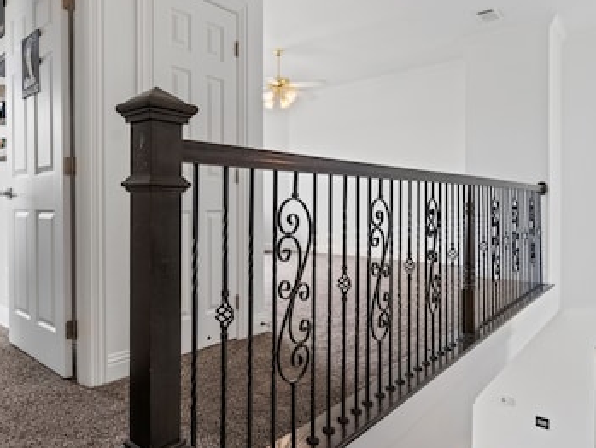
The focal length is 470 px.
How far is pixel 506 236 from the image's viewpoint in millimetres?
4090

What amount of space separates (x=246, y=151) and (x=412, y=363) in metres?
1.69

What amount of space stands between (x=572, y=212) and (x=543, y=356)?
5.24 feet

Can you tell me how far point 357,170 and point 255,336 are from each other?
4.83 feet

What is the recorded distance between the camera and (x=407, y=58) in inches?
238

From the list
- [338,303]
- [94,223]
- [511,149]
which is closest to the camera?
[94,223]

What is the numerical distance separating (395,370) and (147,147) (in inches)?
70.5

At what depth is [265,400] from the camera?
198 centimetres

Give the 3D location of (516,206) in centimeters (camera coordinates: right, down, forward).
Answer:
(182, -16, 417)

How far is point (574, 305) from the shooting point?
17.4 ft

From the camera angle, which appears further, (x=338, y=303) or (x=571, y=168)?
(x=571, y=168)

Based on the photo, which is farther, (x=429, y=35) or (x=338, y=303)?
(x=429, y=35)

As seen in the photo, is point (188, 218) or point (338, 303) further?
point (338, 303)

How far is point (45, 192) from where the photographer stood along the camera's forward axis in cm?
225

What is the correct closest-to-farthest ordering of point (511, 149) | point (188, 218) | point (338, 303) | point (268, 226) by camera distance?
1. point (188, 218)
2. point (338, 303)
3. point (511, 149)
4. point (268, 226)

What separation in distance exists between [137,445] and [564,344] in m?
5.39

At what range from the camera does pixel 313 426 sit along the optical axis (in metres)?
1.63

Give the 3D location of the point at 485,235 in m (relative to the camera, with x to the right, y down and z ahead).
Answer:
(1.29, 0.07, 3.43)

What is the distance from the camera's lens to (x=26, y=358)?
7.86 feet

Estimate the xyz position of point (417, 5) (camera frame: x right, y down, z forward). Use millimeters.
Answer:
(1090, -2034, 4434)

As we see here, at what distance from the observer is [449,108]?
6.17 metres

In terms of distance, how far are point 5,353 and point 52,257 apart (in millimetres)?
731

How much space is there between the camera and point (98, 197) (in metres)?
2.04
